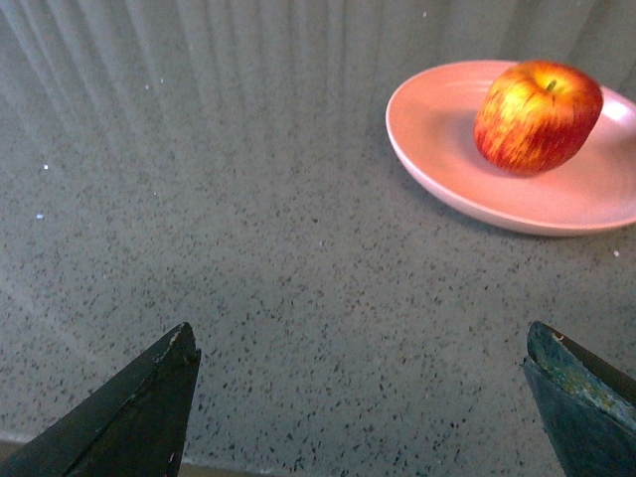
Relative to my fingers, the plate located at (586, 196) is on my right.
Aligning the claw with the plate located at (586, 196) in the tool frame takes 17.5 cm to the right and 3.7 cm down.
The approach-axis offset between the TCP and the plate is 17.1 cm.
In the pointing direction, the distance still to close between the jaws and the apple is 16.6 cm.
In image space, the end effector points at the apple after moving up.
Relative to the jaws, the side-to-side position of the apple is 12.4 cm to the right.
